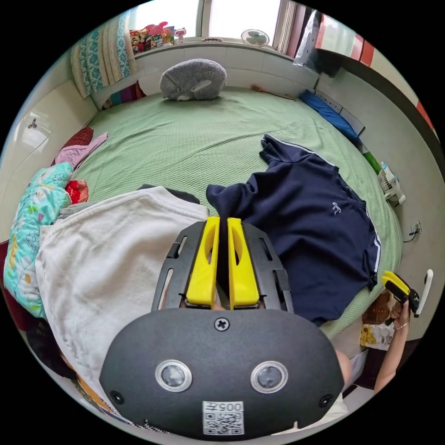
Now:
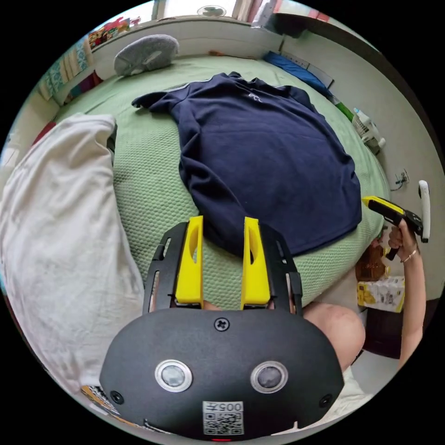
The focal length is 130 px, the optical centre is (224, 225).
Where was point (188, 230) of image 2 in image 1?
moved
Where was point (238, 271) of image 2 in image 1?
hidden
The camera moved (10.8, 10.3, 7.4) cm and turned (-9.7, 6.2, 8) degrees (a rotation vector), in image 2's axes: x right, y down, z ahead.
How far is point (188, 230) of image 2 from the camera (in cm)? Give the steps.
Same point in image 1: it moved, so can't triangulate
Estimated depth ≈ 10.3 cm
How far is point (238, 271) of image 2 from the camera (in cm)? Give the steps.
Same point in image 1: hidden, so can't triangulate
Estimated depth ≈ 18.2 cm
